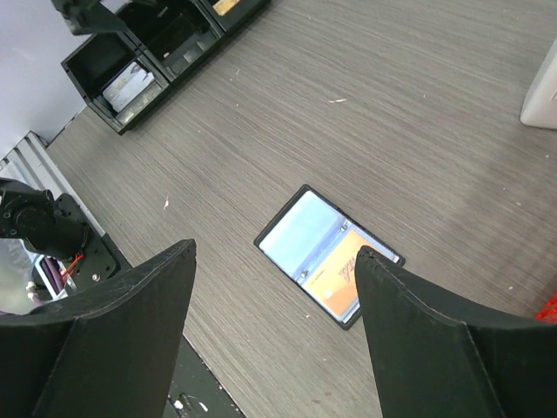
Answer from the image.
- Need depth of the spot at pixel (221, 331) from the camera. Use millimeters. A rough figure will do.
- 418 mm
- How far away from the viewer does the spot at pixel (244, 208) sit (millimeters)? A rough figure will do.
- 466 mm
- Need depth of the spot at pixel (263, 228) from the camera. Use millimeters. A rough figure will do.
- 447 mm
- Is the camera more than 400 mm away from the spot at pixel (181, 155)? Reply YES or NO.
- YES
